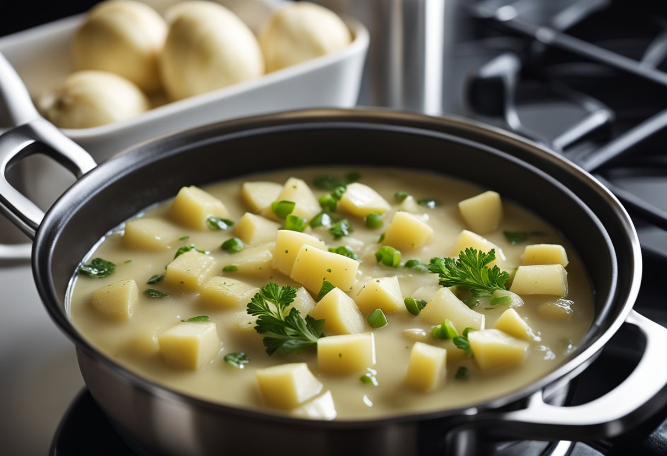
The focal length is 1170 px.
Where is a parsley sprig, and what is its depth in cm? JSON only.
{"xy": [470, 272], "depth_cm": 53.5}
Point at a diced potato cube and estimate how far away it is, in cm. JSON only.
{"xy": [287, 385], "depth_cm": 46.9}
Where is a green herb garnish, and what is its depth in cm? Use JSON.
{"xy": [283, 320], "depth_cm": 50.8}
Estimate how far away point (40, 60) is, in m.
0.75
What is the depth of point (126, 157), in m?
0.57
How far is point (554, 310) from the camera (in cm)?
53.1
